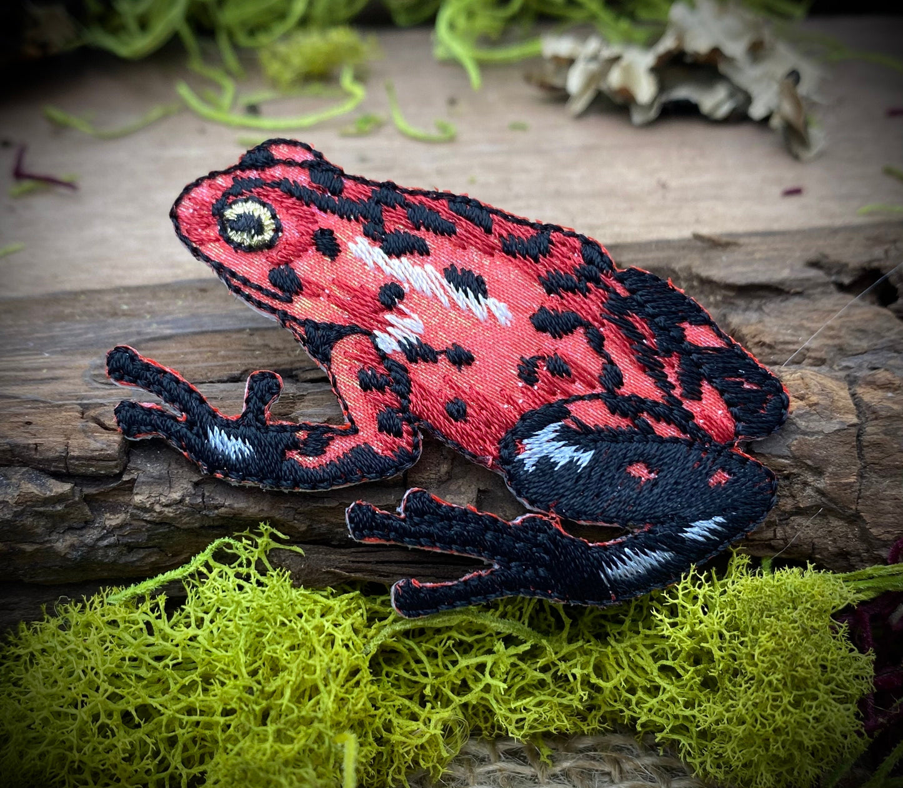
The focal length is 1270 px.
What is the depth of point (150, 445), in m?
0.150
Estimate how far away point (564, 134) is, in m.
0.206
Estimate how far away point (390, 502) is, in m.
0.149
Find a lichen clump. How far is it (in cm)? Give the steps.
Position in the image: (314, 55)
Opposite edges: (261, 66), (375, 42)
Span in the image = √((375 − 261)² + (66 − 42)²) = 116 px
Physical span ≈ 2.0 cm
Distance from the camera = focal length × physical span / span in the image = 1270 × 2.0 / 116 = 21.9 cm
